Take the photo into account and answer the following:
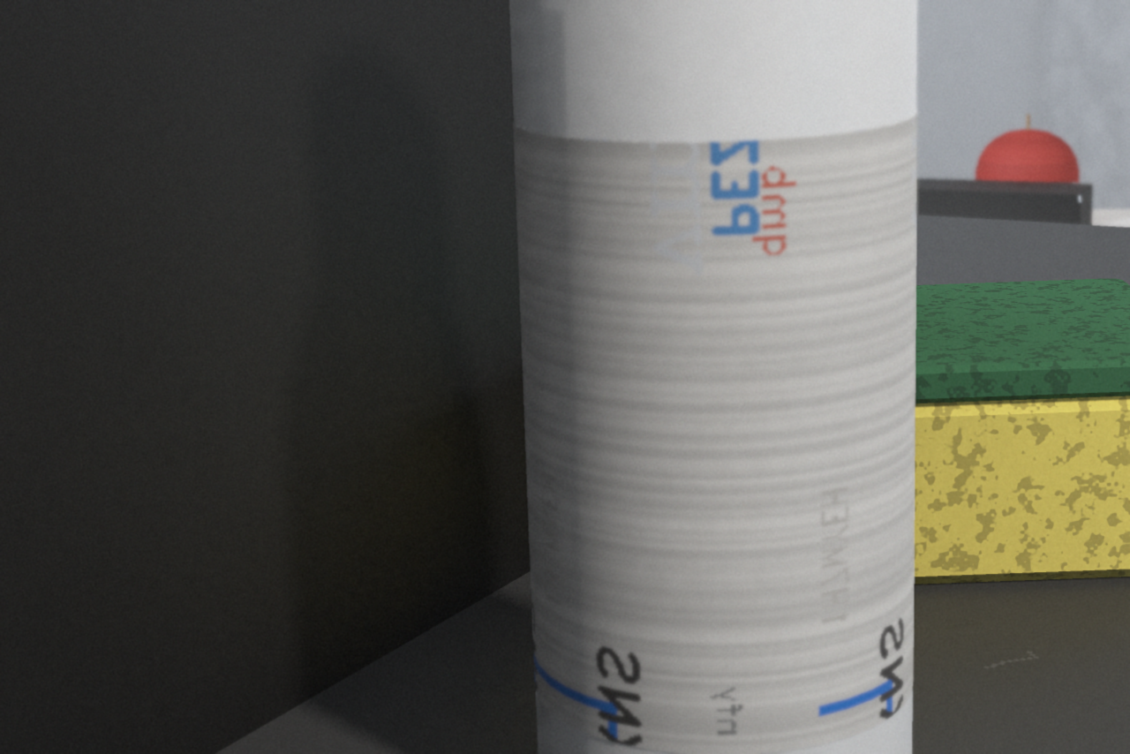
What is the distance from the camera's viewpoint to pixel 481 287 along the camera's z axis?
0.337 m

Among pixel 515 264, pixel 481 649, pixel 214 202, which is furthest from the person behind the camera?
pixel 515 264

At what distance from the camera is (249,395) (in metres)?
0.289

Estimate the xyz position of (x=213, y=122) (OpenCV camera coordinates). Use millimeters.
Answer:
(-45, -33, 277)

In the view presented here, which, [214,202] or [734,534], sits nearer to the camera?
[734,534]

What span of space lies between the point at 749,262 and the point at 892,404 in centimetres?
2.7

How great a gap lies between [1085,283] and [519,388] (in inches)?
4.44

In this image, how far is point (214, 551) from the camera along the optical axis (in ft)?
0.937

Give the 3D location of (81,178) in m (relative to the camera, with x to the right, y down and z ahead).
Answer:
(-0.058, -0.024, 0.257)

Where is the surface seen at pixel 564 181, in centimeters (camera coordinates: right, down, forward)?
(0.0, -2.2, 24.0)

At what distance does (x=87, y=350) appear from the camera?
261mm

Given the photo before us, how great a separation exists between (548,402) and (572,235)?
2.1 centimetres

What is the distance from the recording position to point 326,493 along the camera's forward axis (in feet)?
1.005

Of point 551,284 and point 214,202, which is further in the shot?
point 214,202

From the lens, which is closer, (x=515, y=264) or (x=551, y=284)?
(x=551, y=284)

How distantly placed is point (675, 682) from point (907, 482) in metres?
0.037

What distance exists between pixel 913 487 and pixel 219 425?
0.301 ft

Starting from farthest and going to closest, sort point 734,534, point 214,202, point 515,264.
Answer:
point 515,264 > point 214,202 > point 734,534

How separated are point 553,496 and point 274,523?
2.33 inches

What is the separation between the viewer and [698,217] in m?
0.233

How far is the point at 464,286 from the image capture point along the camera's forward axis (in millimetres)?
333

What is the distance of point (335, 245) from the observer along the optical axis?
30.3 cm

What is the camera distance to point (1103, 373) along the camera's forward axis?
33.6 cm
